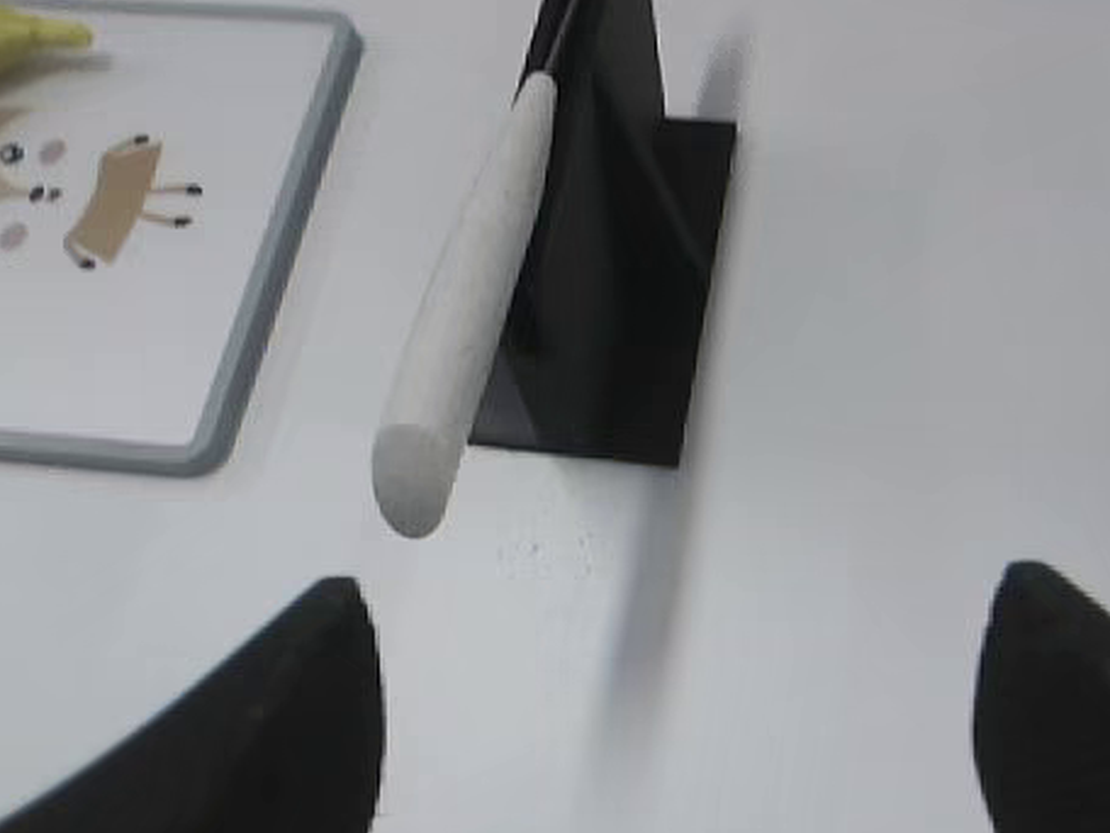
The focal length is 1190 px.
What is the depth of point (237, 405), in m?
0.439
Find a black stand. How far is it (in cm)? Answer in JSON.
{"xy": [597, 364], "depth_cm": 40.0}
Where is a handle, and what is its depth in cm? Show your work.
Location: (439, 383)
Edge pixels: (427, 289), (504, 313)
Size in pixels = √((504 − 427)² + (313 − 289)²) = 81 px
True size ≈ 1.9 cm
Depth = focal length × true size ÷ size in pixels = 1190 × 1.9 ÷ 81 = 27.9 cm
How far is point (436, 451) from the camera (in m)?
0.266
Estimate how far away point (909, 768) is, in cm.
37.0
